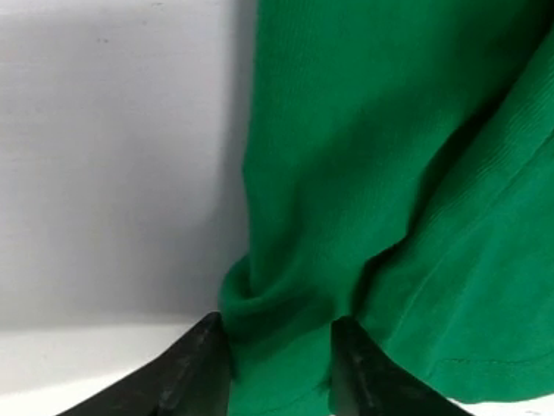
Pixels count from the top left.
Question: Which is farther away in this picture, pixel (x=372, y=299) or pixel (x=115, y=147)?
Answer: pixel (x=372, y=299)

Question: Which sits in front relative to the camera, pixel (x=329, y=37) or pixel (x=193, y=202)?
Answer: pixel (x=329, y=37)

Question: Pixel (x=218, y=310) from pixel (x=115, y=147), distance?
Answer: about 5.9 centimeters

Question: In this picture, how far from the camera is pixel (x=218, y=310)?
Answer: about 15.0 centimeters

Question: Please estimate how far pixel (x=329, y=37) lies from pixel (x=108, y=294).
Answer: about 7.9 centimeters

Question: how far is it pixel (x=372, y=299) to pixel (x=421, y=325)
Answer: about 1.9 centimeters

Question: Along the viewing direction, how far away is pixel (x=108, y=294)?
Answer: about 13.5 centimeters

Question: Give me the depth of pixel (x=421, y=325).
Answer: about 14.6 centimeters

